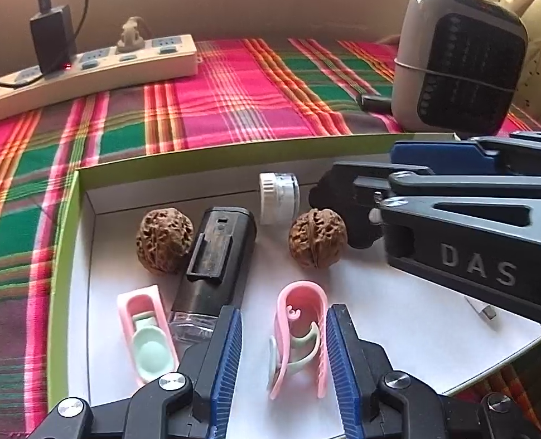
Prompt: What's the distance from my viewpoint to the pink clip at pixel column 299, row 340 (centimetres)?
Response: 12.9 centimetres

Prompt: What's the depth of the point at column 255, row 430 in this frame (centimetres)?
Response: 11.5 centimetres

Prompt: What's the z-distance of the point at column 265, row 342 from the camera (centimetres)?
Response: 14.1 centimetres

Prompt: am i right that the green-rimmed box at pixel column 65, row 250 is further from camera than the point at column 404, row 229
Response: Yes

